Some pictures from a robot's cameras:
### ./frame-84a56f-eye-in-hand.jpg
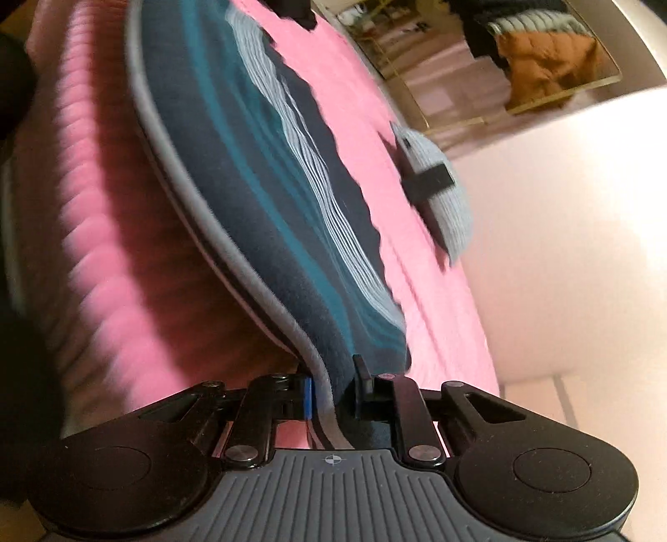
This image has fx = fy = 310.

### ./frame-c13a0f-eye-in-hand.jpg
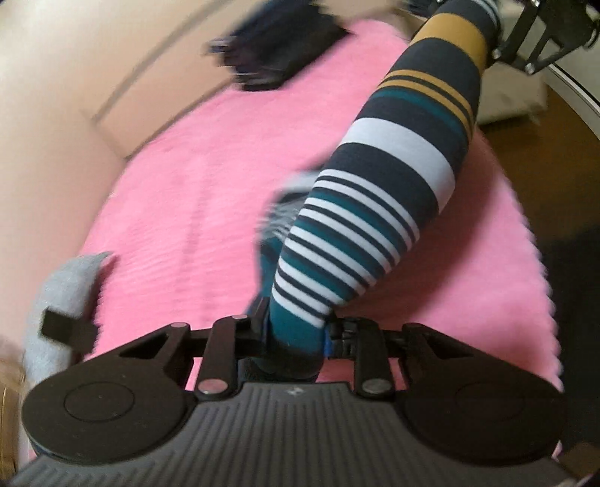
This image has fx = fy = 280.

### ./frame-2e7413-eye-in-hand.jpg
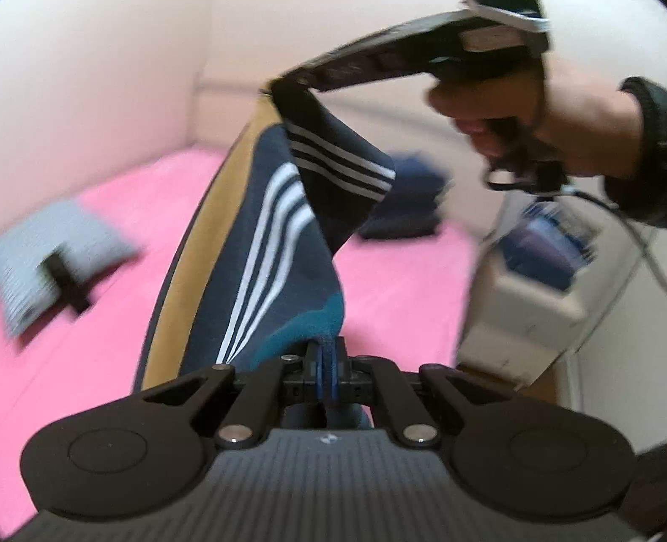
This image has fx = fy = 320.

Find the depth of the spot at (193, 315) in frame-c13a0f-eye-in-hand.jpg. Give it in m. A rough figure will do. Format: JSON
{"value_m": 0.3}
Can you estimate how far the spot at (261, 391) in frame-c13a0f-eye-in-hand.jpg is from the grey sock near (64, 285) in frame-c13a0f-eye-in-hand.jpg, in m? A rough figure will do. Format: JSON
{"value_m": 0.7}
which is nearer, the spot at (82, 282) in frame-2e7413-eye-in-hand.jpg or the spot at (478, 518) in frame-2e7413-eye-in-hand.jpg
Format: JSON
{"value": "spot at (478, 518) in frame-2e7413-eye-in-hand.jpg"}
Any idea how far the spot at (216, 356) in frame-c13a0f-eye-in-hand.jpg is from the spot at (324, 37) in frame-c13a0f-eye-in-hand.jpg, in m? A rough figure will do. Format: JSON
{"value_m": 0.9}
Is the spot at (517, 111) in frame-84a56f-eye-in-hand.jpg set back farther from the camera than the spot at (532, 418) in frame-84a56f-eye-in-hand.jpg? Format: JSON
{"value": true}
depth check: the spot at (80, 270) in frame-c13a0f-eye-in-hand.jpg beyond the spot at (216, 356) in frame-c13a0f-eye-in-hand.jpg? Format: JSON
{"value": true}
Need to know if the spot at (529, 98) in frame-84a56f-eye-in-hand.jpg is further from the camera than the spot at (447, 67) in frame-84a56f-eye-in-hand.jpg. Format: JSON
{"value": false}
